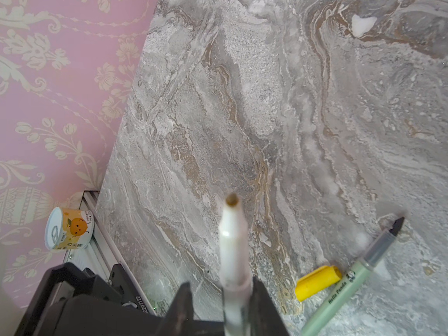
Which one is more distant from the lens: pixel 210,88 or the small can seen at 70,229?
small can seen at 70,229

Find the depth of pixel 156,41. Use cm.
44.4

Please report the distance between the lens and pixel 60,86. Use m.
0.476

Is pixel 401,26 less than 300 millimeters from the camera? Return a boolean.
true

